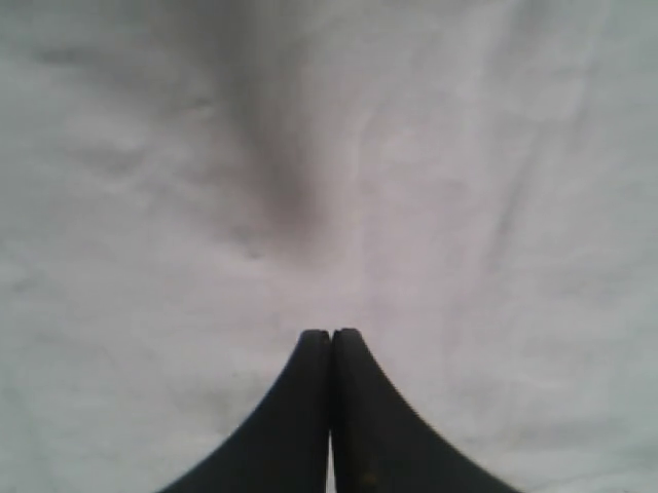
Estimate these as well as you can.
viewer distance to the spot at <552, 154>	144 mm.
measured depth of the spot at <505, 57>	137 mm.
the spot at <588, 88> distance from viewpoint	139 mm.
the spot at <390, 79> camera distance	138 mm.
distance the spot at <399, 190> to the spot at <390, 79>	31 mm.
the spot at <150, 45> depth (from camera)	134 mm.
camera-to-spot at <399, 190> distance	146 mm.
